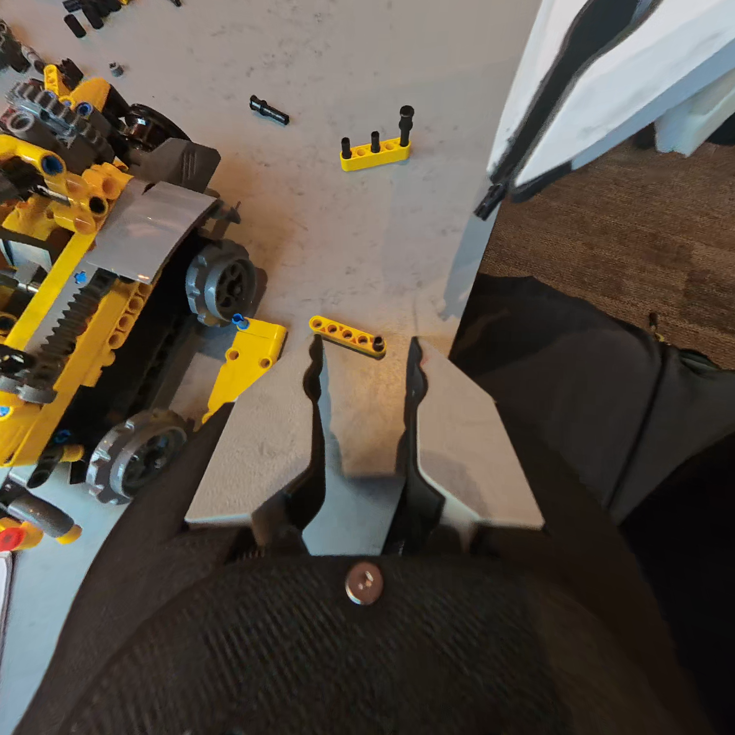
Operator: Need depth of the table seen at column 326, row 222 from the camera.
Robot: Roughly 6.7 inches.
Operator: The flat yellow five-hole beam seen at column 347, row 336 is how far from the camera?
Robot: Roughly 6.1 inches.
Operator: How long would a straight line from the spot at column 544, row 135 to the yellow panel seen at column 250, row 358 be?
Robot: Roughly 5.4 inches.
Operator: Now determine: the loose black axle pin seen at column 268, row 110 or the yellow panel seen at column 250, row 358, which is farther from the camera?
Robot: The loose black axle pin.
